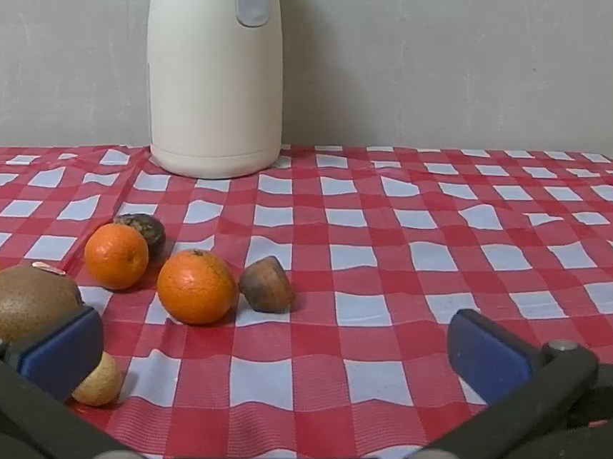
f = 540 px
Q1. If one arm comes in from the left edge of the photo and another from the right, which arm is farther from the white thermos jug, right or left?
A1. right

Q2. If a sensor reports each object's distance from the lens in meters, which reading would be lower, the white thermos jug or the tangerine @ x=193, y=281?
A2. the tangerine

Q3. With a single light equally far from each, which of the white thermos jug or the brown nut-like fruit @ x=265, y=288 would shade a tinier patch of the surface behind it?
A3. the brown nut-like fruit

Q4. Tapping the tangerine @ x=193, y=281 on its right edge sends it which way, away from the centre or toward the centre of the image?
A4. away from the centre

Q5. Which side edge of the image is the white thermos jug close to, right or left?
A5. left

